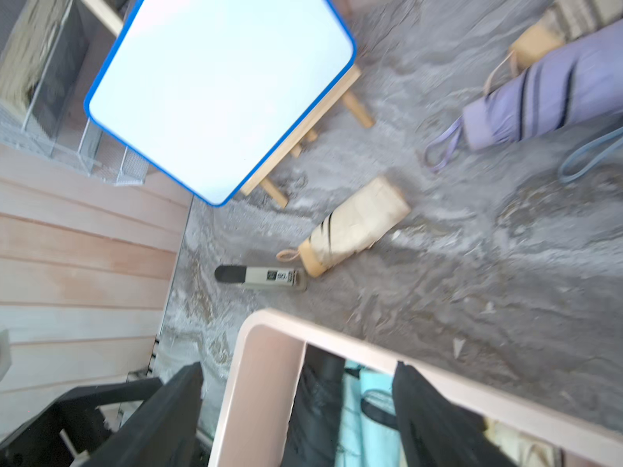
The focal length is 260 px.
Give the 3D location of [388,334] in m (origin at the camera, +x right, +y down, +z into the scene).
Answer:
(0.093, 0.115, 0.325)

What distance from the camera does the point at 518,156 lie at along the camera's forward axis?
295mm

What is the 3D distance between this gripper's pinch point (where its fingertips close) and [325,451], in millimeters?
228

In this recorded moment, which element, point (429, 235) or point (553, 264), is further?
point (429, 235)

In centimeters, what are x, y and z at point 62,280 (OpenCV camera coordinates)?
(-48.8, 8.5, 48.9)

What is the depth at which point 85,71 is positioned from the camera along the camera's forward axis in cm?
46.2

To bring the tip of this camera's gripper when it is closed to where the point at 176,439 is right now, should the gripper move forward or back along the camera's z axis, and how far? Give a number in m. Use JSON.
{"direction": "back", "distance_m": 0.018}

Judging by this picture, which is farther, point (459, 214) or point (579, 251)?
point (459, 214)

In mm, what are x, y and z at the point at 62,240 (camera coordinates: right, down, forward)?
(-488, 12, 487)

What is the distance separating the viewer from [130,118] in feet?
1.094

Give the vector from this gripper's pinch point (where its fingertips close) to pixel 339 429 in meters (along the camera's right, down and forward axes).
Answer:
(0.032, 0.136, 0.173)

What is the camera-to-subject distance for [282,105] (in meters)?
0.352

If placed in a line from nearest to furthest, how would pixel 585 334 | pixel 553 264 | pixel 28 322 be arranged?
pixel 585 334 < pixel 553 264 < pixel 28 322

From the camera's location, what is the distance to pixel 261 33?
303 millimetres

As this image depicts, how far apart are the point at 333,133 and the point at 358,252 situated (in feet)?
0.646

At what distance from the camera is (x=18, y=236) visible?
1.440 ft

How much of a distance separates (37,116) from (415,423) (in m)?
0.580

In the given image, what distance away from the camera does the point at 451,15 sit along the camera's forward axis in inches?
14.65

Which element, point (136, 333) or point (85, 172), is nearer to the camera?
point (85, 172)

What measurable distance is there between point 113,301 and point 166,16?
537 mm

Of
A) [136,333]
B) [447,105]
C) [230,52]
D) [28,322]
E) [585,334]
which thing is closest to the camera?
[585,334]

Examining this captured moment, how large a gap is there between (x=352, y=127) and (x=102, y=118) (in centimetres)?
35.3

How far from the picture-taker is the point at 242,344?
0.242 m

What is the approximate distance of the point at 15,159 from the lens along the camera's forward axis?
432mm

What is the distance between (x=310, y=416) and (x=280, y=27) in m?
0.405

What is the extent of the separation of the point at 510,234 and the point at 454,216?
0.056 meters

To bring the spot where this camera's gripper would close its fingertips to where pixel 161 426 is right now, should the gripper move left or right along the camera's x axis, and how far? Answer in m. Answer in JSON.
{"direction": "left", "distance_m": 0.036}
